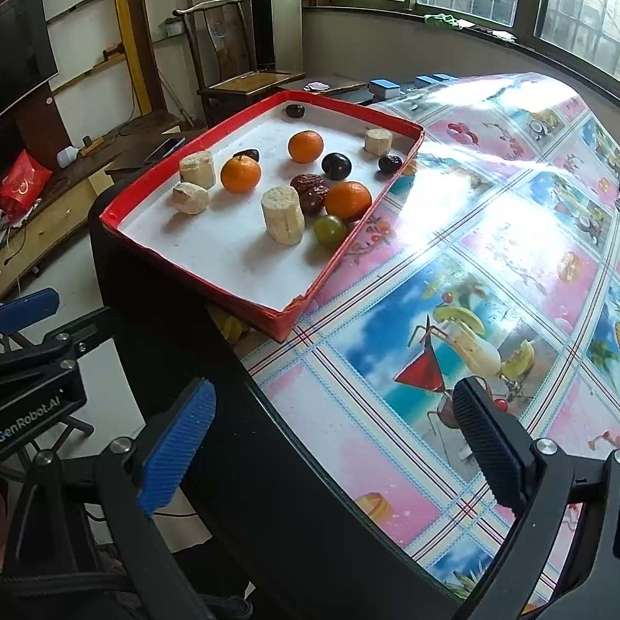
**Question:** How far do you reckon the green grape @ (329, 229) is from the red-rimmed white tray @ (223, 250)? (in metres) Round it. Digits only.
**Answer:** 0.08

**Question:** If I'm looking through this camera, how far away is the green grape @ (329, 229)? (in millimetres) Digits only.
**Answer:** 219

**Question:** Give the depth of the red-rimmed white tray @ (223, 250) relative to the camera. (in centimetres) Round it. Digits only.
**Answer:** 22

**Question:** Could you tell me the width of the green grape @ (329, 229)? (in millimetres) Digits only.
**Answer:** 25

